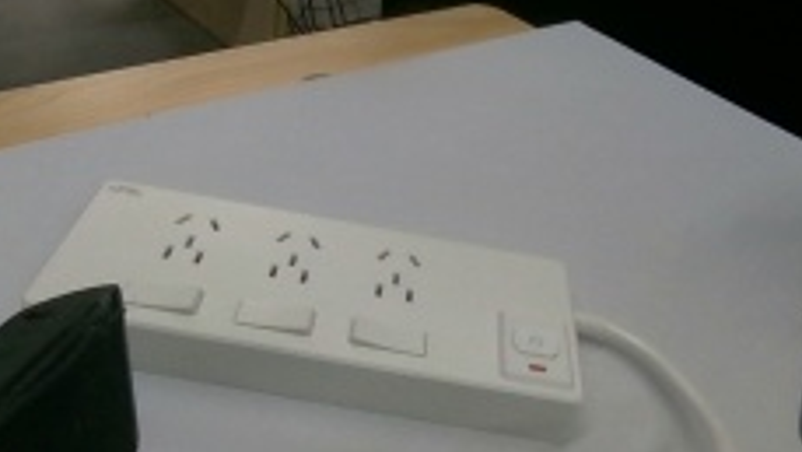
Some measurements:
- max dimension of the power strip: 8.3 inches
